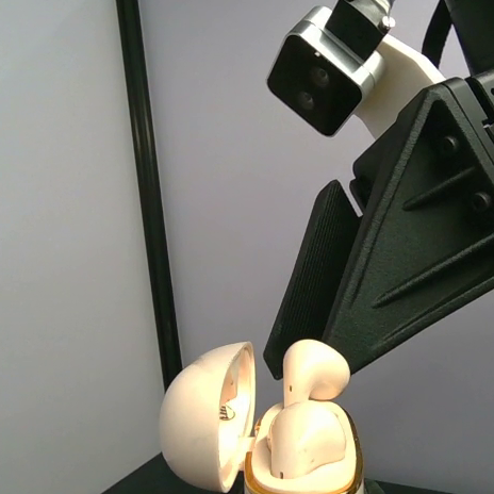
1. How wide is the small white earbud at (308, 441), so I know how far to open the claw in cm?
1.3 cm.
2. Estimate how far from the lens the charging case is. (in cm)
7.4 cm.
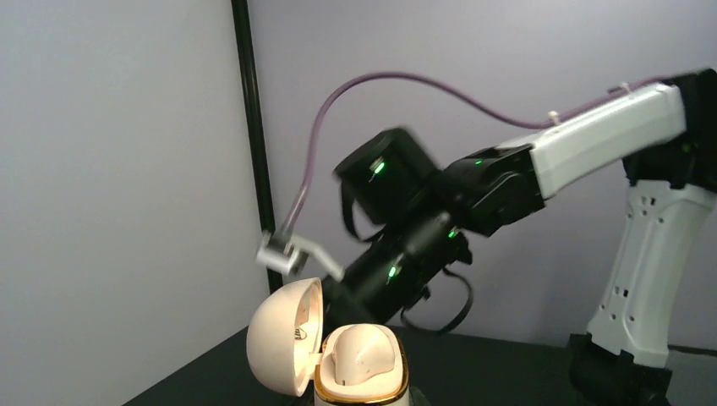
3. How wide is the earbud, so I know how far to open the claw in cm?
1.3 cm.
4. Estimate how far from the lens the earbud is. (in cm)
8.0 cm.
